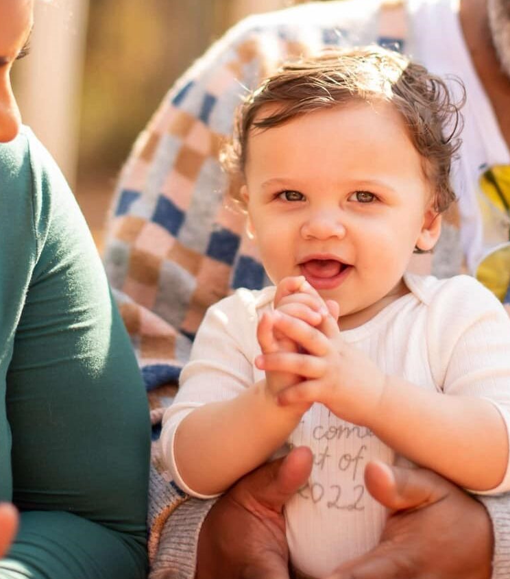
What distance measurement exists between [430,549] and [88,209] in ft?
45.3

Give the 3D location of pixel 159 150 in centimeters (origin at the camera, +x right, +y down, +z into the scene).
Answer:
(-21, -30, 273)

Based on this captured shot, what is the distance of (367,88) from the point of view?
199cm

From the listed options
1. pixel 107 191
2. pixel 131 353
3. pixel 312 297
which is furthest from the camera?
pixel 107 191

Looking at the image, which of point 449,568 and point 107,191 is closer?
point 449,568

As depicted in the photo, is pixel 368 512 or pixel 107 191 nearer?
pixel 368 512

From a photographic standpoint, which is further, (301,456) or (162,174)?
(162,174)

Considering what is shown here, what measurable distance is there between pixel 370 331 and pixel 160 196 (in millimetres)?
858

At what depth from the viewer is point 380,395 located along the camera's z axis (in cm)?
174

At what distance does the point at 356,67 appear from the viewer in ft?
6.68

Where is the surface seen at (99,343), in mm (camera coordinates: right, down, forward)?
(-236, 82, 1958)

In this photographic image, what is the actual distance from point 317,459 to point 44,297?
47cm

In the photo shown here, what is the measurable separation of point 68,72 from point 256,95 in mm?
4276

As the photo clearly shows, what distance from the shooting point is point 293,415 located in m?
1.76

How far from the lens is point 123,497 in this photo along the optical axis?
6.44 ft

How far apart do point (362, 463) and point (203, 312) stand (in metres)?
0.81

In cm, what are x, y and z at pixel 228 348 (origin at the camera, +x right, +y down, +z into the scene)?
(-4, 9, 204)

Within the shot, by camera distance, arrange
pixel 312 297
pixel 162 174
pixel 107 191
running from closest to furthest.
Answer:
1. pixel 312 297
2. pixel 162 174
3. pixel 107 191

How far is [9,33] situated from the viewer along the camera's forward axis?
1.60m

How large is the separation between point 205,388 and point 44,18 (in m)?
4.14

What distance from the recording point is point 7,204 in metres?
1.87

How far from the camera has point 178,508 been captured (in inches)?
80.2

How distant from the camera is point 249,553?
1.86m
